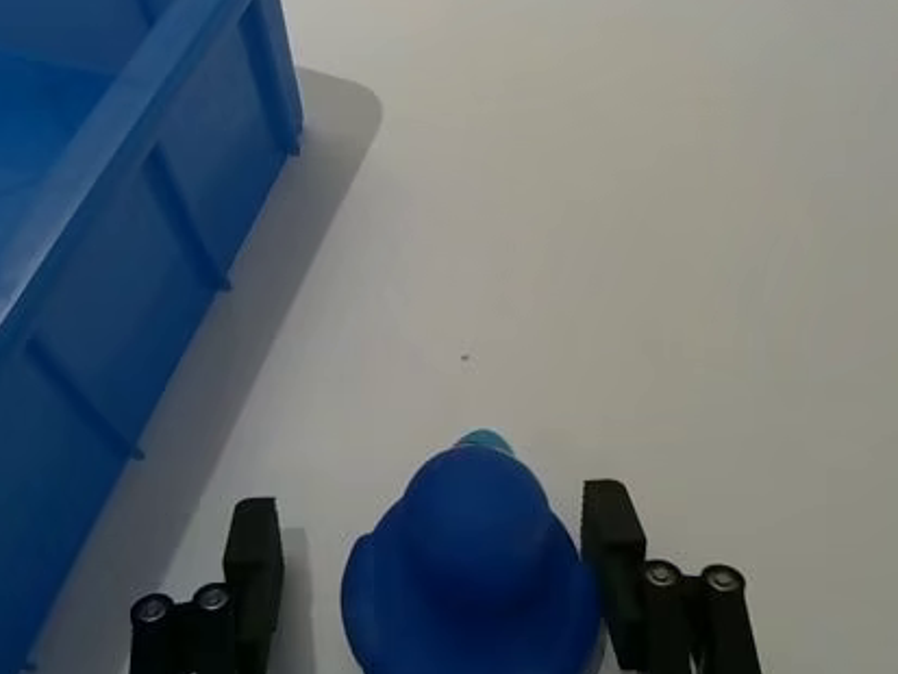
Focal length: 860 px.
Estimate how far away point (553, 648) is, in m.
0.149
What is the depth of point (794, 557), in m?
0.175
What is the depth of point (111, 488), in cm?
18.9
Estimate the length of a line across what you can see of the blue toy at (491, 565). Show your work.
True size ~ 4.6 cm
Edges: (346, 565), (588, 565)
Size in pixels = 588 - 346 = 242 px
